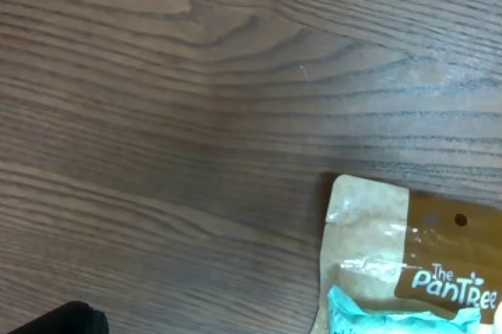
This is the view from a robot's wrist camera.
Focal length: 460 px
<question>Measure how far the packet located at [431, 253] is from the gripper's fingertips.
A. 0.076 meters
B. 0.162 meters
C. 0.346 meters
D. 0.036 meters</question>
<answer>B</answer>
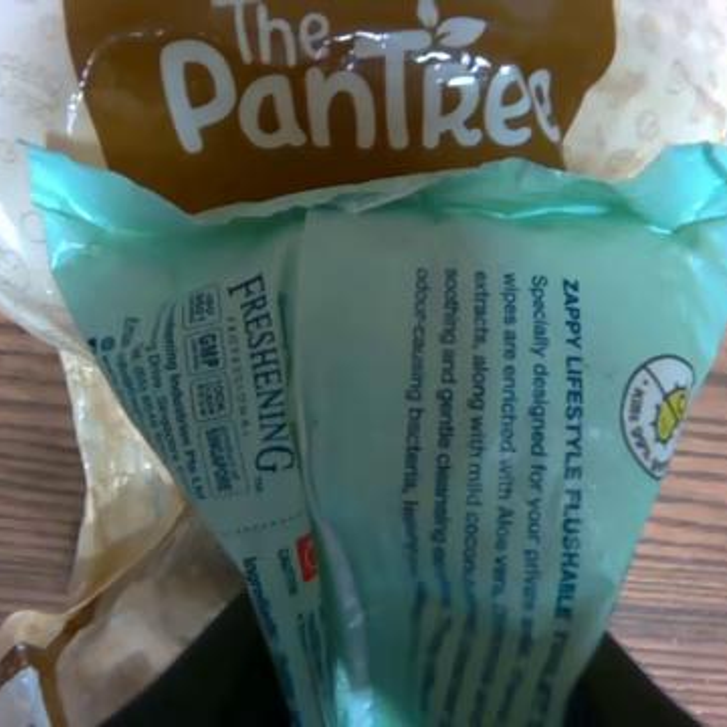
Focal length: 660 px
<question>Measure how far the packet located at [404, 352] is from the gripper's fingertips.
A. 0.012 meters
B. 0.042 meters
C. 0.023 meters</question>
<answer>B</answer>
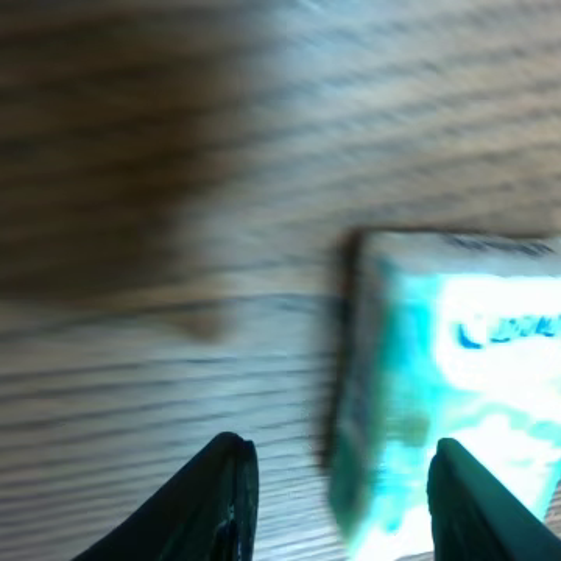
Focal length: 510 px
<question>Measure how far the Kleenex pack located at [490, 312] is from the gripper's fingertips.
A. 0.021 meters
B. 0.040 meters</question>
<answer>B</answer>
